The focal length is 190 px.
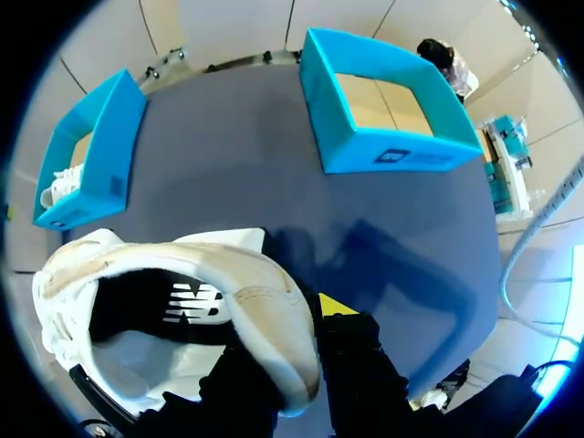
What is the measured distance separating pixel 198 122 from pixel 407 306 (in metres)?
0.579

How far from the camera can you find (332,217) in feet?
1.088

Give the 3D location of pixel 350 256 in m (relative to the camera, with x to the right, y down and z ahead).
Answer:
(0.081, 0.057, 0.329)

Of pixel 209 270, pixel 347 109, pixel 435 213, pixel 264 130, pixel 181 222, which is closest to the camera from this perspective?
pixel 209 270

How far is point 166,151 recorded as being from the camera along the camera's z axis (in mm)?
292

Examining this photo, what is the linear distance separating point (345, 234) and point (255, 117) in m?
0.287

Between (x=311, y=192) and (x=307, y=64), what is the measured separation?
27.4cm

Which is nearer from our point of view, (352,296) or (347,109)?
(347,109)

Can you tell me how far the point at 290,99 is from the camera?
352mm

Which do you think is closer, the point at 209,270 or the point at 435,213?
the point at 209,270

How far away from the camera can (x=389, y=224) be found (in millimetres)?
351

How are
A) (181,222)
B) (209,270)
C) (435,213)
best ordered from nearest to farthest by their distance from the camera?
(209,270)
(181,222)
(435,213)

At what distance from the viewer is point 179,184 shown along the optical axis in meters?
0.291

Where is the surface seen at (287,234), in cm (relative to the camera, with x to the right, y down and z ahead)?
(-2.8, 1.6, 31.5)

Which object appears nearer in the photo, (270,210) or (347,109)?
(347,109)

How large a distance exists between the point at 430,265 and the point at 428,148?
0.255 metres

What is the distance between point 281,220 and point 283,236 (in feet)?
0.090

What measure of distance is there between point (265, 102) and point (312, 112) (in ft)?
0.345

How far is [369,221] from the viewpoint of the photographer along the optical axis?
0.344m

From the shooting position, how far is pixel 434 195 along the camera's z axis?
0.387 m

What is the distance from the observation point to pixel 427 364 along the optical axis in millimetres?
332

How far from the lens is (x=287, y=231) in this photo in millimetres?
315

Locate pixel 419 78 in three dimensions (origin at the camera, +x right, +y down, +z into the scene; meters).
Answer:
(0.345, -0.441, 0.372)
